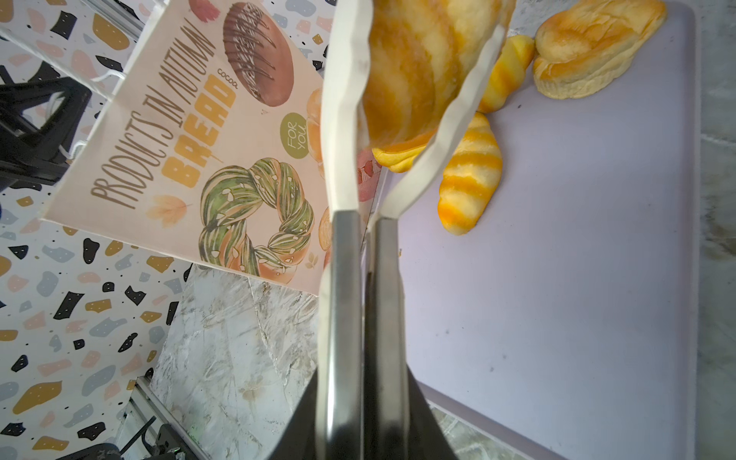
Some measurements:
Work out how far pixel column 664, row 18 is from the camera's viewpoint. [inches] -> 8.1in
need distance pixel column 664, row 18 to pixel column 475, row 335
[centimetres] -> 28.6cm
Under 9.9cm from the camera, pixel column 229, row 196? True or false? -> false
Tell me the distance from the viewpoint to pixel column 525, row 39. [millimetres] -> 247mm
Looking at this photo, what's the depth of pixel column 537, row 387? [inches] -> 7.9in
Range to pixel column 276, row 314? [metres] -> 0.408m
